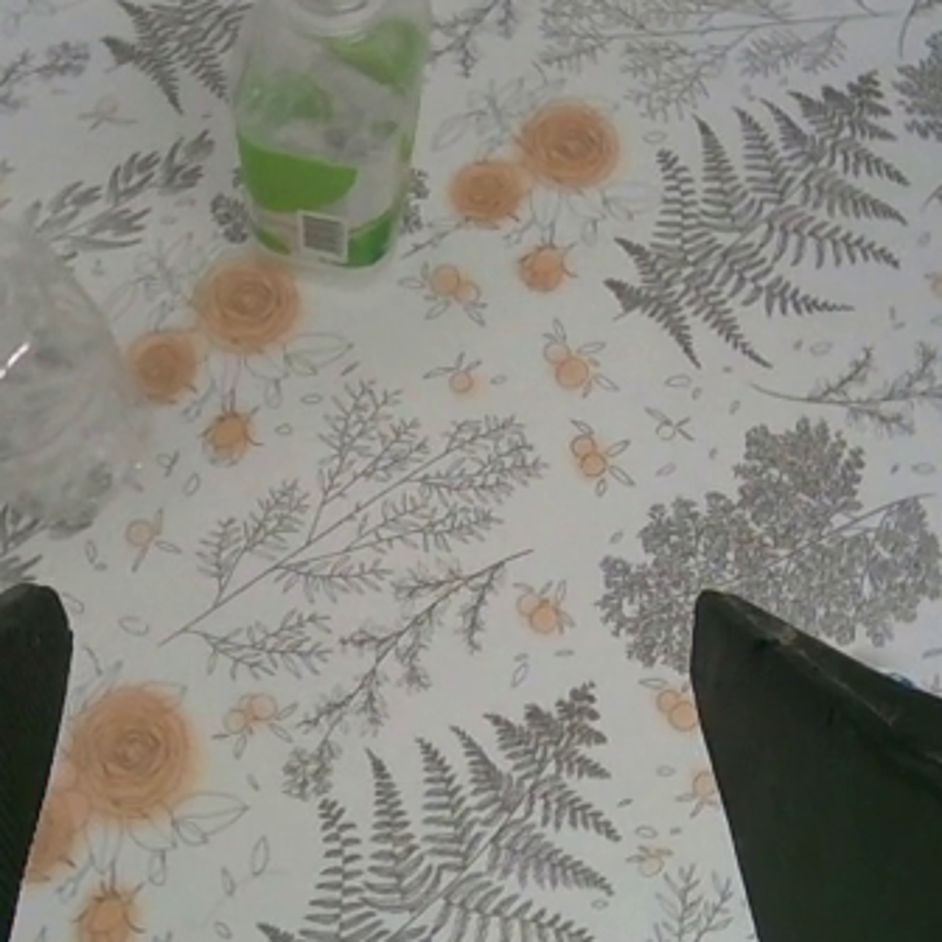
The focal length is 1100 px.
How far are the gripper fingertips from the green-tinted bottle? [centimetres]
The green-tinted bottle is 20.9 cm away.
